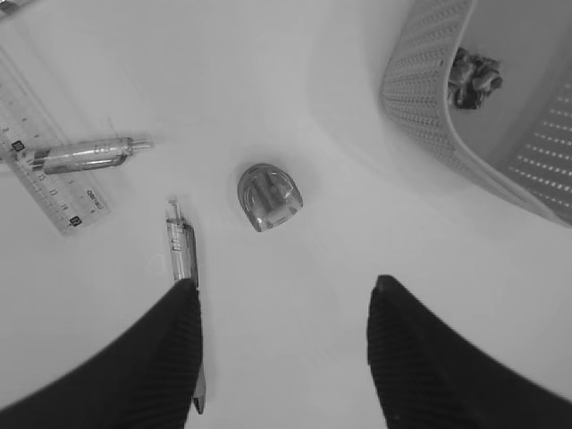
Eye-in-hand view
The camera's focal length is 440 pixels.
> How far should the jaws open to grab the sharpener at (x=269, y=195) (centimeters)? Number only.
3.7
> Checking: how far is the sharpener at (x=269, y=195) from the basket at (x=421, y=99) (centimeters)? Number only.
10.7
